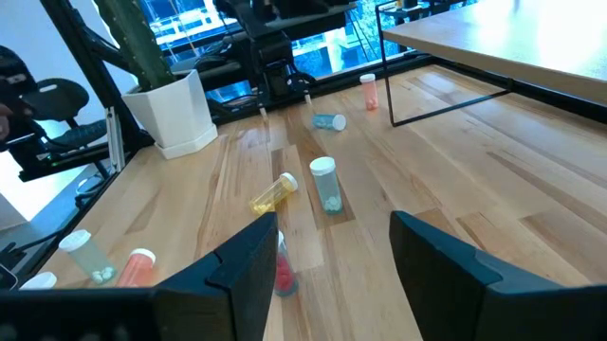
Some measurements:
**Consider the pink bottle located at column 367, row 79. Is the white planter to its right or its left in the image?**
left

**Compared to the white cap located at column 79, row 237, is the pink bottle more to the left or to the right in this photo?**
right

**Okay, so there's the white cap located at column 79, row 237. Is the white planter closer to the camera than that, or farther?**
farther

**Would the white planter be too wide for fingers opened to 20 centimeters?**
nope

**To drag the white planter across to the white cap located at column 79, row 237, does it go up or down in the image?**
down

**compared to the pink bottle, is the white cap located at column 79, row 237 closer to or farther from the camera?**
closer

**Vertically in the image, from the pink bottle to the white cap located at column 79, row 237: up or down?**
down

